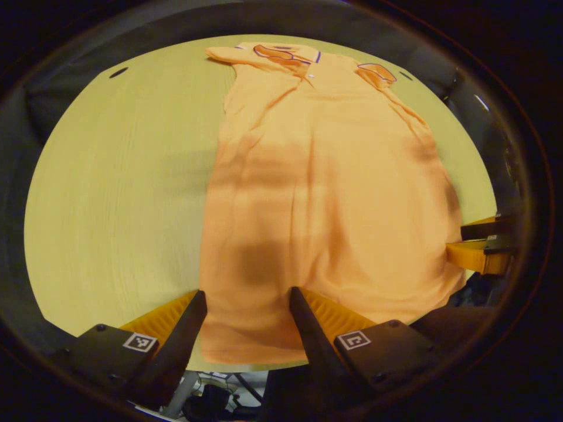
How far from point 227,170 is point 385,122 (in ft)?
0.733

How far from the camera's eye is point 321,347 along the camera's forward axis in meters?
0.068

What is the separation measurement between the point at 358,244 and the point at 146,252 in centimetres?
18.5

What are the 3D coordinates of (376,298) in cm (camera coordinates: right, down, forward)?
(9.9, 9.5, 15.1)

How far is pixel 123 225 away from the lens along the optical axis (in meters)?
0.125

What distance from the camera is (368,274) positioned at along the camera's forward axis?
0.502 ft

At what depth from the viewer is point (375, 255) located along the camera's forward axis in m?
0.158

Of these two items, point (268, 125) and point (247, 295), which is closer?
point (247, 295)

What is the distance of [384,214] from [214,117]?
0.207 metres

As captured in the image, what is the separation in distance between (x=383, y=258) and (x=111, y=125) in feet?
1.258

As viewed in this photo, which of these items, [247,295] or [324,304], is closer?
[324,304]

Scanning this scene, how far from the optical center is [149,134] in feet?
0.501

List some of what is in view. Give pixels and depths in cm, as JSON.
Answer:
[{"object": "shirt", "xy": [324, 193], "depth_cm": 16.2}]

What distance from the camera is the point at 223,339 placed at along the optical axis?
123 millimetres

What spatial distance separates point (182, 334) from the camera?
6.9cm

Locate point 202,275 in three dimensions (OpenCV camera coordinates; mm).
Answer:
(-61, 59, 131)

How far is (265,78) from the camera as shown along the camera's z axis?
191 mm
